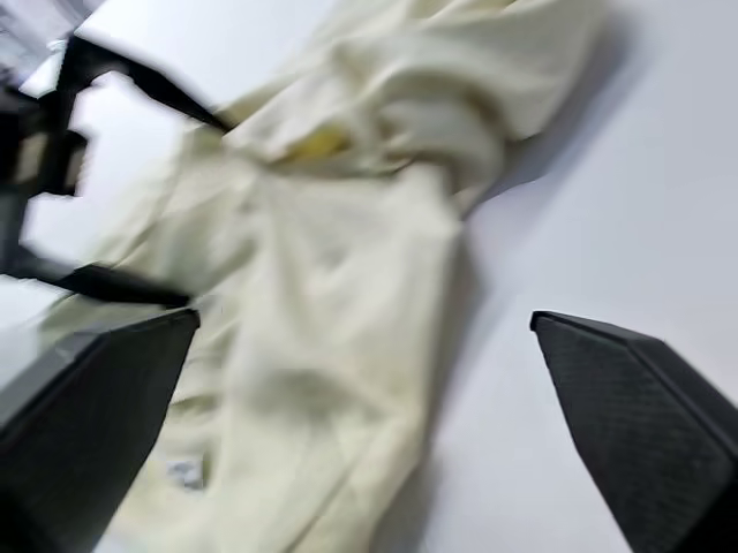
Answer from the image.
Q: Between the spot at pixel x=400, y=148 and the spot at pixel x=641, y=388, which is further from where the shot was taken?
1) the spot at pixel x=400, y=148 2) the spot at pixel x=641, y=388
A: 1) the spot at pixel x=400, y=148
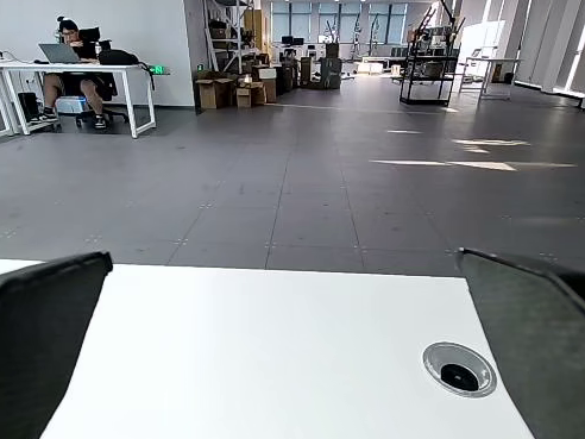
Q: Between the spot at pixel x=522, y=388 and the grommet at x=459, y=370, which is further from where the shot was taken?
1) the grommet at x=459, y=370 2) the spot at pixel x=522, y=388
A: 1) the grommet at x=459, y=370
